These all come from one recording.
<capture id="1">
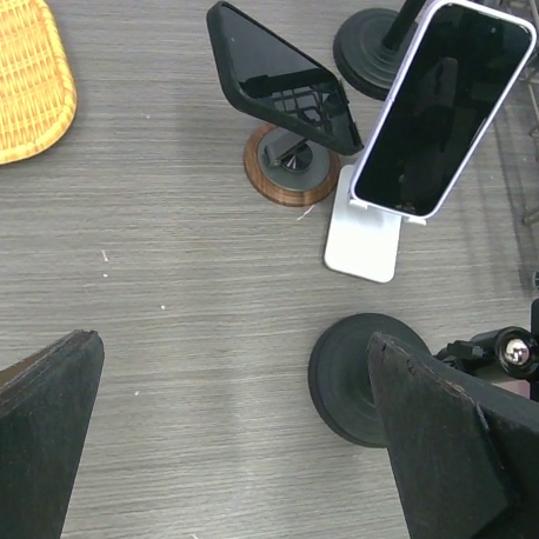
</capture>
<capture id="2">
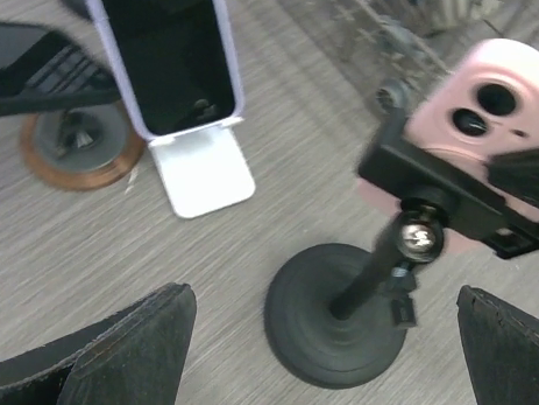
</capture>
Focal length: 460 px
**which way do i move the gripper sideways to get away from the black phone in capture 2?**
right

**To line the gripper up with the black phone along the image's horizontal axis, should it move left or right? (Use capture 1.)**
right

